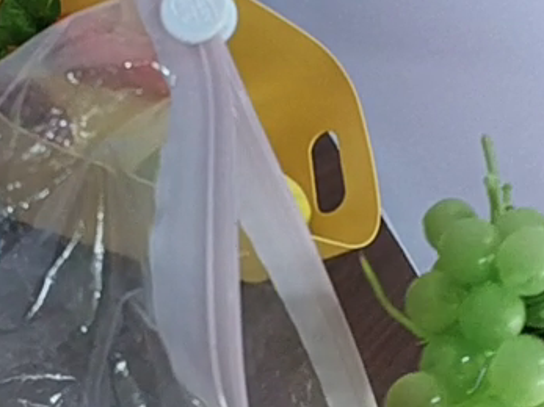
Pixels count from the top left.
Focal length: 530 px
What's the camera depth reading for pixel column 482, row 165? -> roughly 23.3 inches
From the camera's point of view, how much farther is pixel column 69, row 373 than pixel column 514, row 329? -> roughly 5.3 inches
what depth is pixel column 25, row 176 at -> roughly 11.3 inches
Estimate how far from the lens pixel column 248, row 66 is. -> roughly 18.5 inches
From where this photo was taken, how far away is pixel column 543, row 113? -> roughly 21.0 inches
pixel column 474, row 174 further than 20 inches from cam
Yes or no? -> yes
